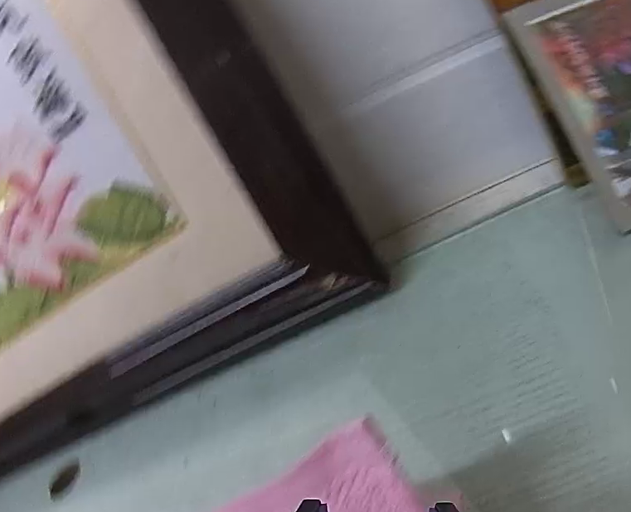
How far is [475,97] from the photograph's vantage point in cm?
40.0

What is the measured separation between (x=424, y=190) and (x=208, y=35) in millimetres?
184

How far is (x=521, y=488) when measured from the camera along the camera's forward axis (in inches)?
8.52

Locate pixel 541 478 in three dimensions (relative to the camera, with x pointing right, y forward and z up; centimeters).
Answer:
(8.7, 21.5, -8.4)

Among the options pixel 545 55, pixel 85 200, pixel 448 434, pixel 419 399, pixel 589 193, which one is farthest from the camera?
pixel 85 200

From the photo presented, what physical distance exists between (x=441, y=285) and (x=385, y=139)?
0.120 meters

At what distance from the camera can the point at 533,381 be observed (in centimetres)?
25.8

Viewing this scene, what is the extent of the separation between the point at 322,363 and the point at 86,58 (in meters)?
0.237

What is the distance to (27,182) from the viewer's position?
0.384m

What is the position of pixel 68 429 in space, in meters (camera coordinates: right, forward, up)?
(-0.192, 0.435, -0.125)

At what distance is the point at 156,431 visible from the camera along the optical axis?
39.6 centimetres

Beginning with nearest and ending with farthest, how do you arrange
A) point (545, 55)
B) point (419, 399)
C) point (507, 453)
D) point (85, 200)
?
1. point (507, 453)
2. point (419, 399)
3. point (545, 55)
4. point (85, 200)

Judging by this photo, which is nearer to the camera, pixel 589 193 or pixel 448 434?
pixel 448 434

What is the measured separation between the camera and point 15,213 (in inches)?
15.40

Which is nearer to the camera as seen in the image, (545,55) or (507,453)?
(507,453)

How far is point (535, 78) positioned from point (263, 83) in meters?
0.152

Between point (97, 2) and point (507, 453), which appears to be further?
point (97, 2)

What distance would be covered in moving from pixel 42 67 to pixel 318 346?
0.251m

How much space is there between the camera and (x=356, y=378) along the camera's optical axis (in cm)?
32.9

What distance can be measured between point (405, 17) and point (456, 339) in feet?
0.702

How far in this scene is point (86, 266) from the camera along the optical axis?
39.6 centimetres

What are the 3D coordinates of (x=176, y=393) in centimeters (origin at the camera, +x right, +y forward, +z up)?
(-9.8, 41.9, -9.4)

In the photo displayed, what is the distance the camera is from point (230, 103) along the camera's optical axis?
342mm
